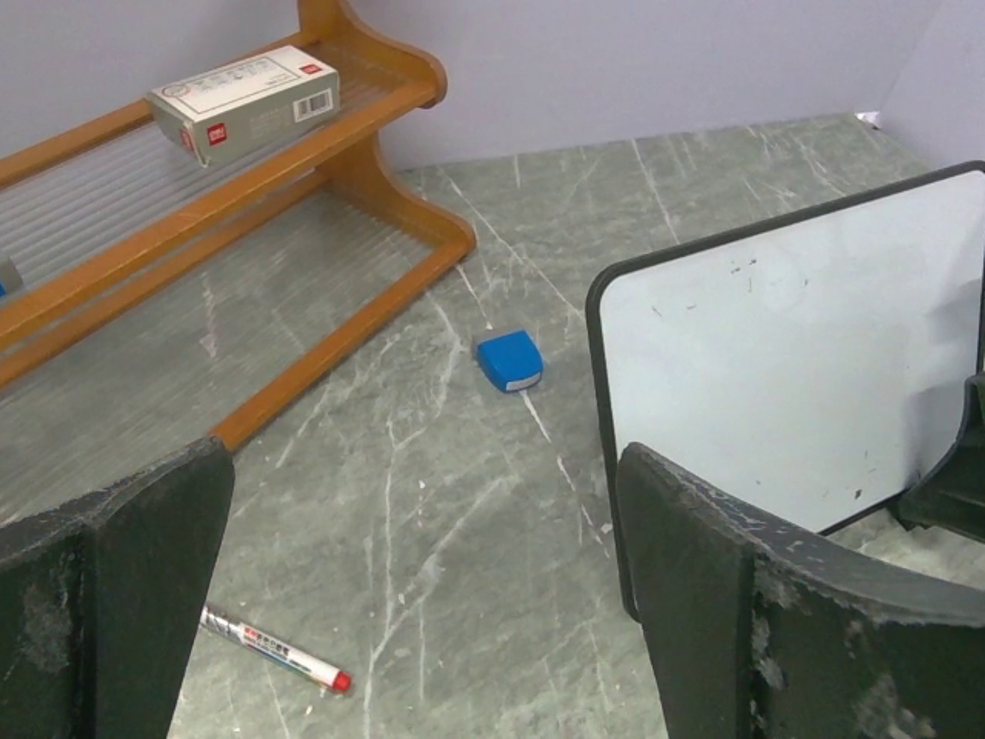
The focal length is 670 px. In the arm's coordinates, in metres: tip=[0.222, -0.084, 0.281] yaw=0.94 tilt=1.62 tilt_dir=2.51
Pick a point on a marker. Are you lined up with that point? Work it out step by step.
Marker: pixel (240, 631)
Where the gripper would land, going straight down: below the picture
Gap right in the picture ≈ -0.097 m
Gap up in the picture ≈ 0.059 m
Picture right, in the arm's axes = (cos(yaw), sin(yaw)) = (cos(0.94), sin(0.94)) = (0.590, 0.808)
Picture up, in the arm's axes = (-sin(yaw), cos(yaw)) = (-0.808, 0.590)
Move = gap right × picture right + gap up × picture up = -0.097 × (0.590, 0.808) + 0.059 × (-0.808, 0.590) = (-0.105, -0.044) m
Goal = tip + move = (0.222, -0.084) + (-0.105, -0.044) = (0.117, -0.128) m
Distance to move = √((-0.105)² + (-0.044)²) = 0.114 m
Lined up (within 0.02 m)? 0.114 ≥ 0.02, so no
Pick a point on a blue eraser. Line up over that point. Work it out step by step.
Blue eraser: pixel (507, 354)
Where the gripper would land, going straight down: below the picture
Gap right in the picture ≈ 0.066 m
Gap up in the picture ≈ 0.275 m
Picture right, in the arm's axes = (cos(yaw), sin(yaw)) = (cos(0.94), sin(0.94)) = (0.590, 0.808)
Picture up, in the arm's axes = (-sin(yaw), cos(yaw)) = (-0.808, 0.590)
Move = gap right × picture right + gap up × picture up = 0.066 × (0.590, 0.808) + 0.275 × (-0.808, 0.590) = (-0.183, 0.216) m
Goal = tip + move = (0.222, -0.084) + (-0.183, 0.216) = (0.039, 0.132) m
Distance to move = √((-0.183)² + 0.216²) = 0.283 m
Already lined up (within 0.02 m)? 0.283 ≥ 0.02, so no
